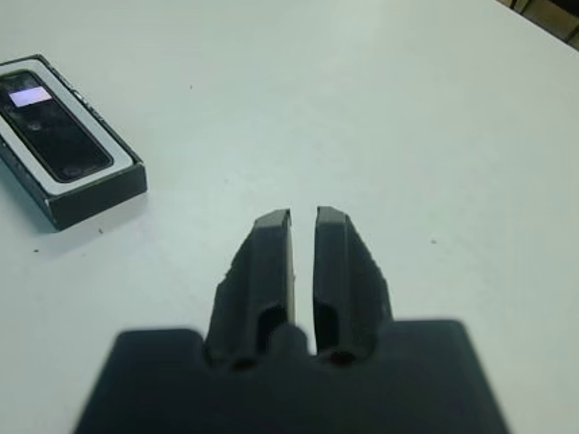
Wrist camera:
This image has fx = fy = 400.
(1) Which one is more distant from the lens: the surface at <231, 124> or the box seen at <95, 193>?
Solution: surface at <231, 124>
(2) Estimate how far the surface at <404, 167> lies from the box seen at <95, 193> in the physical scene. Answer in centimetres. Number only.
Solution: 19.7
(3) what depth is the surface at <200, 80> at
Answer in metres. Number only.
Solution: 0.298
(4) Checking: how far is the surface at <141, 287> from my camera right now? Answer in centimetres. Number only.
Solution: 19.2
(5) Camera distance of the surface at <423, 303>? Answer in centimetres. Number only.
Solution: 21.7
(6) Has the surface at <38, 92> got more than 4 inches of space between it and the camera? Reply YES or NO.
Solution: YES
